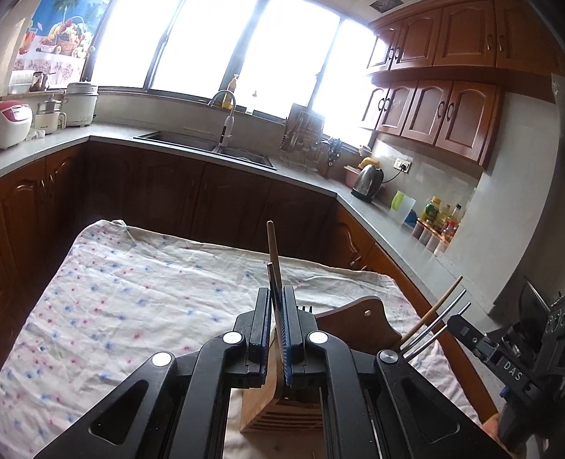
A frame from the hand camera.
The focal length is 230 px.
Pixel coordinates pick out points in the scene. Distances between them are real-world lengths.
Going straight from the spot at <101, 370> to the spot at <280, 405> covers 0.22 meters.
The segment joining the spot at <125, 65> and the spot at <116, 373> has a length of 2.14 meters.
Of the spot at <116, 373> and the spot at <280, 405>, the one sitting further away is the spot at <116, 373>.
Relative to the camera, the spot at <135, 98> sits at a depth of 1.25 meters.
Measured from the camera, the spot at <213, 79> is 1.46 meters away.
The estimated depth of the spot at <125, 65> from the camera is 1.19 meters.
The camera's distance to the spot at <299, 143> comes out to 1.45 meters.
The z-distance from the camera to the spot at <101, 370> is 0.17 meters.
